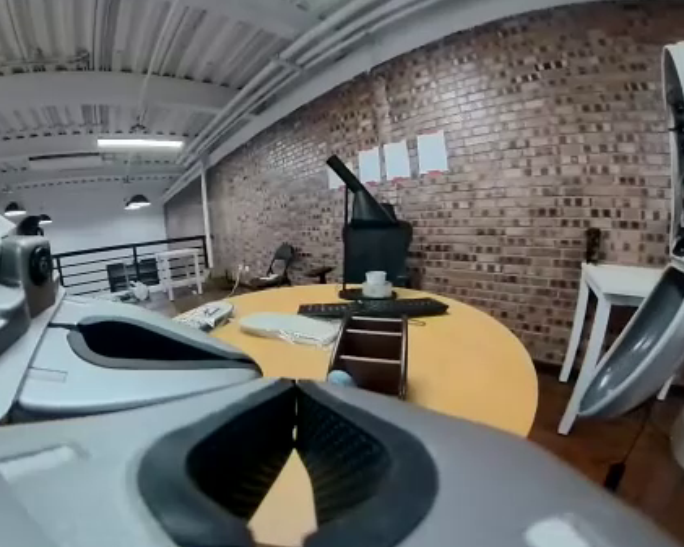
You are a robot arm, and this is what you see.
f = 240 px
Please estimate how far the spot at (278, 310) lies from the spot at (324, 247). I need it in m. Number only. 1.87
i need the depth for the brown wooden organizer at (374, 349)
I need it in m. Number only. 0.39
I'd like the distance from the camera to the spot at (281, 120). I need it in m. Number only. 2.63
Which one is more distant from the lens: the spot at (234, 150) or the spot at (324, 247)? spot at (234, 150)
